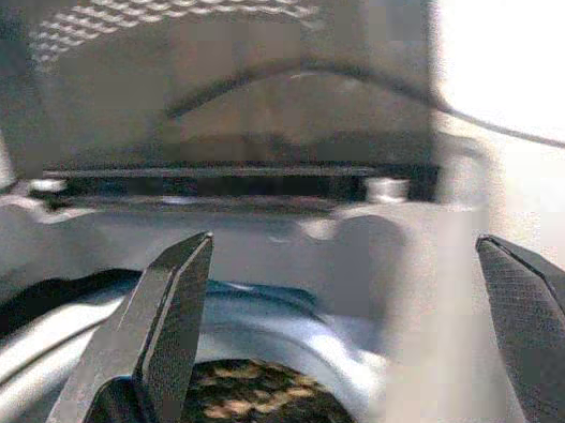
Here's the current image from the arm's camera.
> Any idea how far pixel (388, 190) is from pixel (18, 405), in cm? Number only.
43.2
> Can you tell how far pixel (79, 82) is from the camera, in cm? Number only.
40.5
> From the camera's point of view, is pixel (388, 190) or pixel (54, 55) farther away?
pixel (54, 55)
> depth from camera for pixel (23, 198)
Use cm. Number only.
43.6
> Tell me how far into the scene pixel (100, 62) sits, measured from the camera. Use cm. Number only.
38.5
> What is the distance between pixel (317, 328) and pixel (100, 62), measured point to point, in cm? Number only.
31.6
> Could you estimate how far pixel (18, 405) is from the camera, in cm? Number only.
45.6
